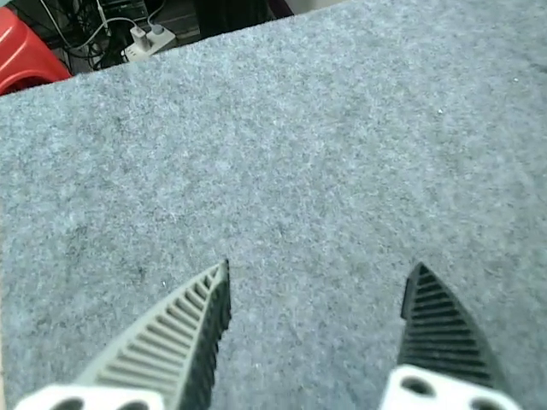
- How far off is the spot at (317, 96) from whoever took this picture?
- 23.0 cm
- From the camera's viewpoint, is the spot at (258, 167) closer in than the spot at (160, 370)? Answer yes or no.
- No
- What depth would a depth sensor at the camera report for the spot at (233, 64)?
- 24.2 cm
